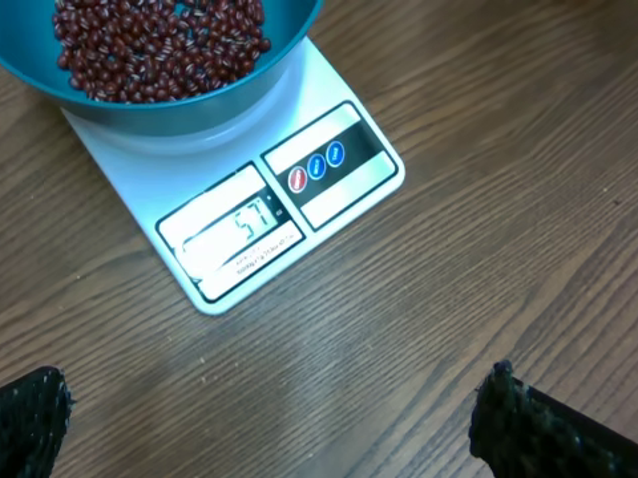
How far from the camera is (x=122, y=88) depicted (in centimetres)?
21.8

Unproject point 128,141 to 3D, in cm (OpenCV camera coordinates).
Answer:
(-10.5, -5.4, 22.7)

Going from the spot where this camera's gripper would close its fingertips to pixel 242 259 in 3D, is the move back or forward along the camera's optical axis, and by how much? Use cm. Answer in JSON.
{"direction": "forward", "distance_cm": 14.7}

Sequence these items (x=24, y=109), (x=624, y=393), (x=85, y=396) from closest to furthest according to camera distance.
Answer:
(x=85, y=396), (x=24, y=109), (x=624, y=393)

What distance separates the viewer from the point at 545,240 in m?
0.294

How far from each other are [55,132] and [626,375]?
387 millimetres

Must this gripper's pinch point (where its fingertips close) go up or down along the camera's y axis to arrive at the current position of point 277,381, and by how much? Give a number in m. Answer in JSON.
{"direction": "down", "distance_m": 0.048}

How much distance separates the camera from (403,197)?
28.4cm

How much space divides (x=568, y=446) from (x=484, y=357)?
208mm

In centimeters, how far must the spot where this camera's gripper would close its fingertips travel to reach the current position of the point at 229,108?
14.3

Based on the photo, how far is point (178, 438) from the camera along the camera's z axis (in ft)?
0.754

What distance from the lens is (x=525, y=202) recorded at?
298mm

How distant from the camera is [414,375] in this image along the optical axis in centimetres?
26.0

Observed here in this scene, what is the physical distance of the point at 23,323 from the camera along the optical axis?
0.228m

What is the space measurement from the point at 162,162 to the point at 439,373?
20.4 centimetres

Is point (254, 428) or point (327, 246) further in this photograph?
point (327, 246)

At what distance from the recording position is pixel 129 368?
0.233 metres

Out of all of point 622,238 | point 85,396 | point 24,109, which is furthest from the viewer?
point 622,238

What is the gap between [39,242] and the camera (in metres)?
0.240

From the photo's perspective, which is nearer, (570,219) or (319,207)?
(319,207)

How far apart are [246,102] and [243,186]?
54 mm

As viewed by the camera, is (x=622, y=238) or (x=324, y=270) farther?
(x=622, y=238)

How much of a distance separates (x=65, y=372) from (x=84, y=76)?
0.162 metres

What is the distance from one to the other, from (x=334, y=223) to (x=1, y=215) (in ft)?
0.650

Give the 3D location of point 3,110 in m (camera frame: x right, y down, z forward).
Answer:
(-0.200, -0.081, 0.254)

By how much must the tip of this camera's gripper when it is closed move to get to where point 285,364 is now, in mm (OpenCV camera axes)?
(-11, 39, 154)

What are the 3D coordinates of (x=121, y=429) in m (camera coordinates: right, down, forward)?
(-0.108, 0.104, 0.226)
